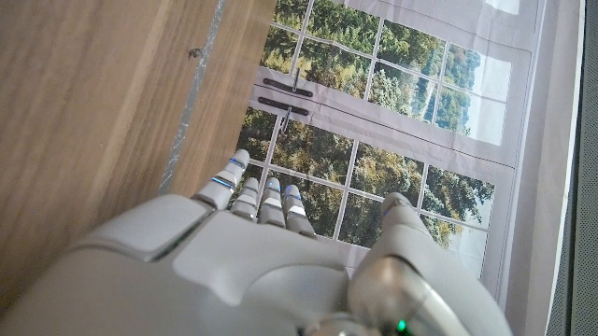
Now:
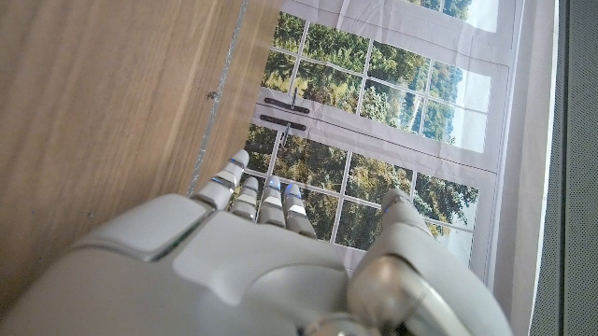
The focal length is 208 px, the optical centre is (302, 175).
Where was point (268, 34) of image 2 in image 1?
[268, 8]
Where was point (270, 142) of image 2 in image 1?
[269, 127]
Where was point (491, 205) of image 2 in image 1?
[508, 203]
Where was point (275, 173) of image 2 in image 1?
[273, 162]
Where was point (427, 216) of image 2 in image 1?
[438, 212]
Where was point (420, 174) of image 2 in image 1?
[431, 166]
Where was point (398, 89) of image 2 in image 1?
[410, 73]
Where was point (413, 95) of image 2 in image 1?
[426, 81]
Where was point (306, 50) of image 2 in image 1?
[310, 28]
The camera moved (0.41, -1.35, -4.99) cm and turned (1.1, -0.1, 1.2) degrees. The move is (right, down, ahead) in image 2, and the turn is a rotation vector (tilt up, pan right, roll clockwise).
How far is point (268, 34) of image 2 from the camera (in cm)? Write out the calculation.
Match in image 1: (268, 8)
Lens distortion: small, but non-square pixels can throw off triangulation
Estimated depth ≈ 52.3 cm
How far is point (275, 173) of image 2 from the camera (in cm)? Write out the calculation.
Match in image 1: (273, 162)
Lens distortion: small
Corrected for the turn = (273, 162) rotated by (-1.1, 0.1, -1.2) degrees = (273, 167)
Shift in y = 167 - 173 = -6 px, too small to triangulate
Estimated depth ≈ 54.5 cm
